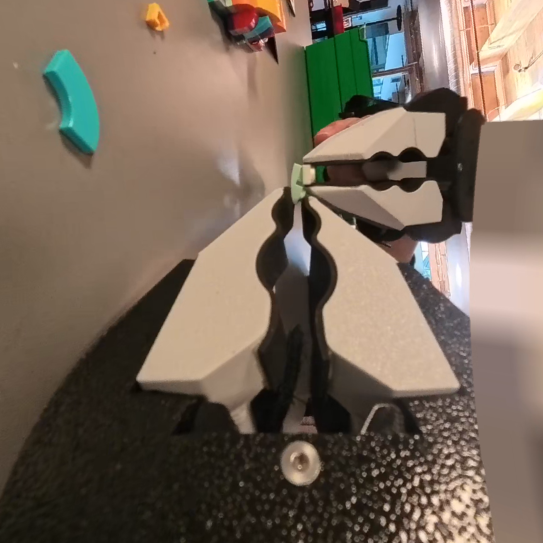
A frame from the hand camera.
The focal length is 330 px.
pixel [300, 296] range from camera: 316 mm
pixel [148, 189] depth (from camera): 103 mm
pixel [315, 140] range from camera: 210 mm
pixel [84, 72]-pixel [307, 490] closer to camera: pixel [307, 490]
